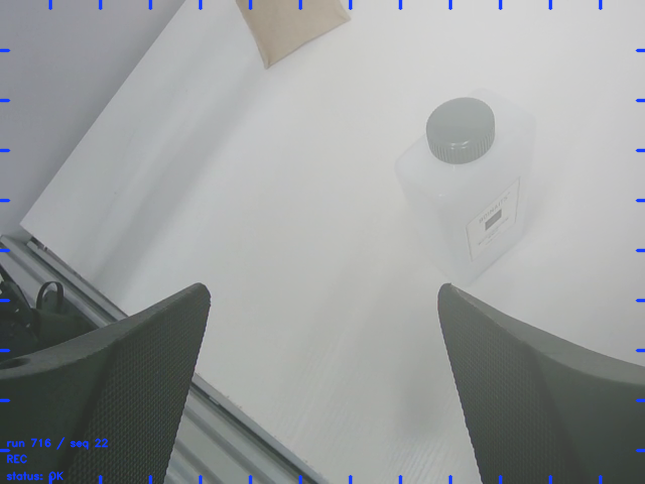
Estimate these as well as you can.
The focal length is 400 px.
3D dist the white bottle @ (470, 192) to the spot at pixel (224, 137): 0.415 meters
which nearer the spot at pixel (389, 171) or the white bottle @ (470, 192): the white bottle @ (470, 192)
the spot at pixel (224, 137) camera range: 0.547 meters
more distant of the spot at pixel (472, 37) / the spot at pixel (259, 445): the spot at pixel (472, 37)
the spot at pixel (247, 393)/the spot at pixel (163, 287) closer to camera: the spot at pixel (247, 393)
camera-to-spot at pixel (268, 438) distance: 0.360 meters
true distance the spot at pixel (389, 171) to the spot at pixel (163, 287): 0.303 meters
